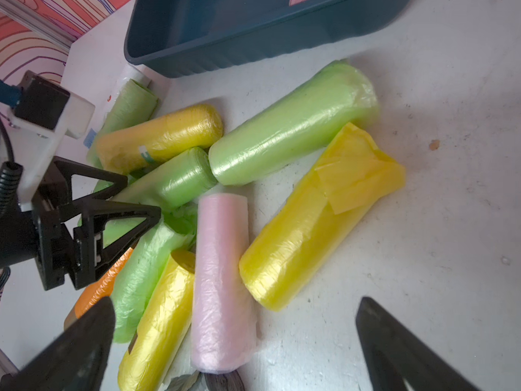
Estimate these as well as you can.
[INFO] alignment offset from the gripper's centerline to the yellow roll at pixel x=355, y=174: 0.083 m to the right / 0.003 m up
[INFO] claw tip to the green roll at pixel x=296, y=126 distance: 0.156 m
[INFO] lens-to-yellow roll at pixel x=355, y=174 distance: 0.179 m
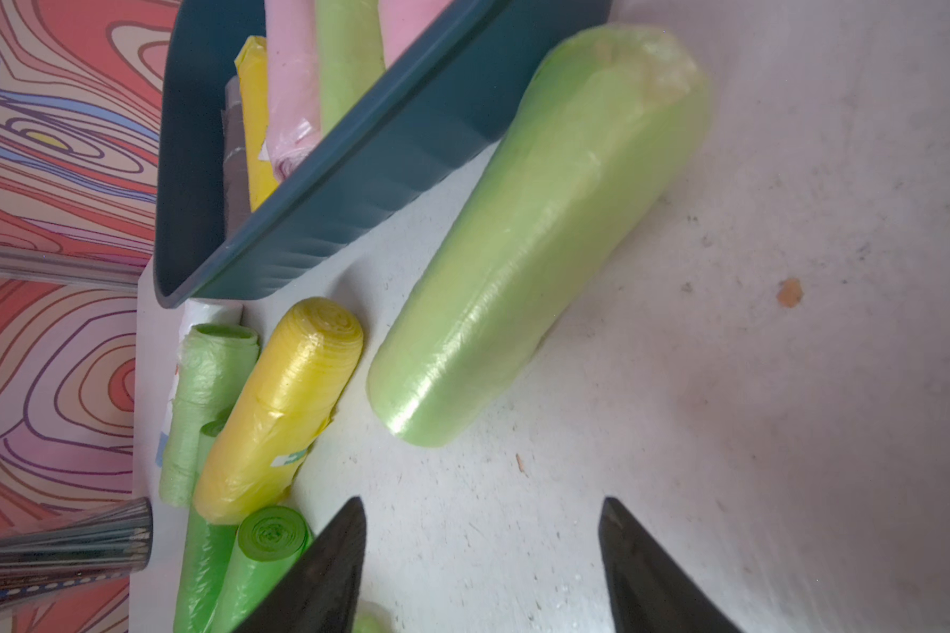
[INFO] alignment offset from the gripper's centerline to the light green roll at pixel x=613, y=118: 0.036 m to the right / 0.089 m up
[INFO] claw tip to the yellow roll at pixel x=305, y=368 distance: 0.147 m
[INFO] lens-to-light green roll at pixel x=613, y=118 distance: 0.101 m
